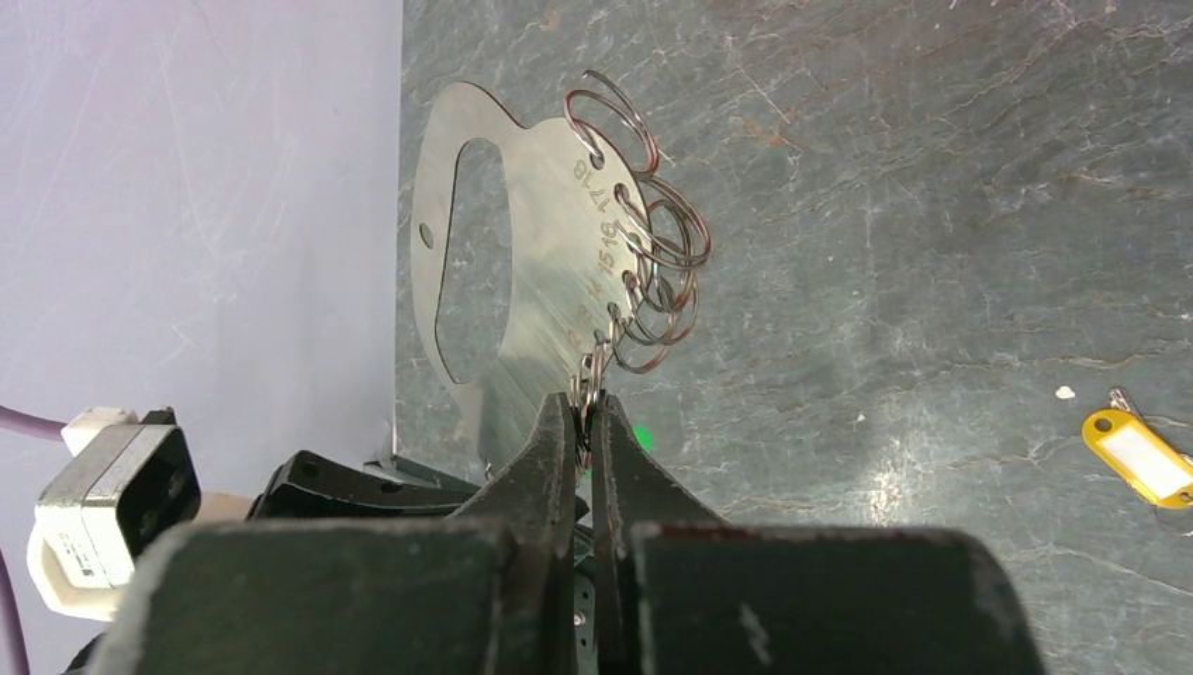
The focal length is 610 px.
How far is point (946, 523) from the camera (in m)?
0.325
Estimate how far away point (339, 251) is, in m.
0.730
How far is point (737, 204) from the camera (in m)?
0.410
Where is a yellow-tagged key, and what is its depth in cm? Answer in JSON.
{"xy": [1154, 467], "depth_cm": 26.4}
